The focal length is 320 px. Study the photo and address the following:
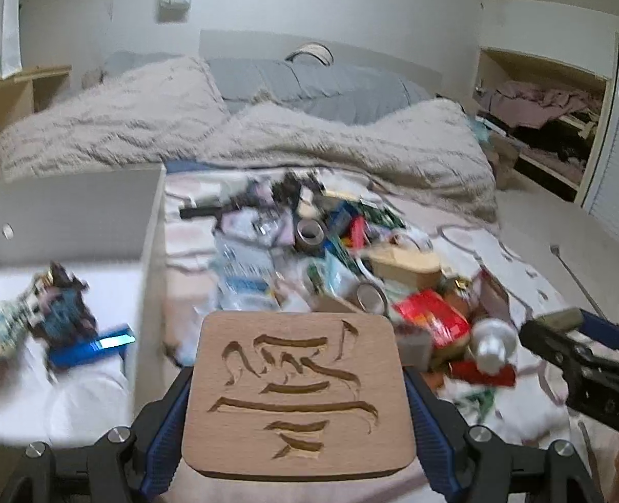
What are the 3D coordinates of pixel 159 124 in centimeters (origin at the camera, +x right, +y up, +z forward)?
(-34.8, 31.2, 64.5)

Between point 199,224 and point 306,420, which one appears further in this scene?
point 199,224

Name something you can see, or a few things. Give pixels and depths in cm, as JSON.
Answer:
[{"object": "carved wooden coaster", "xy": [299, 393], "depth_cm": 9.5}, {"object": "blue bar", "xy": [92, 350], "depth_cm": 20.7}, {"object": "white container", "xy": [59, 214], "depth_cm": 28.4}]

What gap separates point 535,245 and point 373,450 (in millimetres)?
722

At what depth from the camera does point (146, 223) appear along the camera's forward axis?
1.094 ft

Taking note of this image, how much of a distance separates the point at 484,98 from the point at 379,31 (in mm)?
661

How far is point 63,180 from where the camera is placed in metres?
0.270

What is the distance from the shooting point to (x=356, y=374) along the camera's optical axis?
10.1 centimetres

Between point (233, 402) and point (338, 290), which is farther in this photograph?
point (338, 290)

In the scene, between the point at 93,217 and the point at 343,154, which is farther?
the point at 343,154

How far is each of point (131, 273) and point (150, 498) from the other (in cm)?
31.5

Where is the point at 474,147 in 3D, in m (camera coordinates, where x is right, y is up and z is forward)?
(0.393, 0.258, 0.654)

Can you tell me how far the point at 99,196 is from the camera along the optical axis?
29.7 centimetres

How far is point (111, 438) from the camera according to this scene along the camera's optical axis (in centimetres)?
6.3

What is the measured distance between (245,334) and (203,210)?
385mm

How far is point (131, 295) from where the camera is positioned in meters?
0.291

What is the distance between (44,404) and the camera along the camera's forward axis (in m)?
0.157

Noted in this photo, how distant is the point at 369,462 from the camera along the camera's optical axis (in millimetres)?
78
